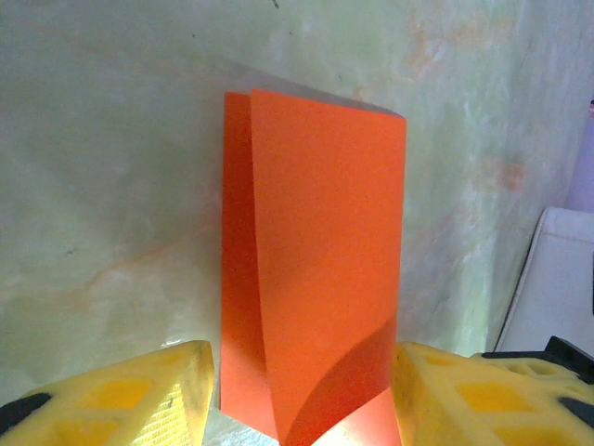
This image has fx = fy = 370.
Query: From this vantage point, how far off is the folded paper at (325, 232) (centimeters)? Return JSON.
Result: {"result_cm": 11.7}
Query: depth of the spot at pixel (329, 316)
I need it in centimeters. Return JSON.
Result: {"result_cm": 12.1}
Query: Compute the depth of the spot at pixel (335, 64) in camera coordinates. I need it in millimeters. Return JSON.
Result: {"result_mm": 124}
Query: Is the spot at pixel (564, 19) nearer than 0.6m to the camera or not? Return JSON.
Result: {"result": true}
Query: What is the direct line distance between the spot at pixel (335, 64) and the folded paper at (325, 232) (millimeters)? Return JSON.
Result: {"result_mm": 58}
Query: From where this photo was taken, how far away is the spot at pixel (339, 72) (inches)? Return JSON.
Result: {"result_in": 5.0}
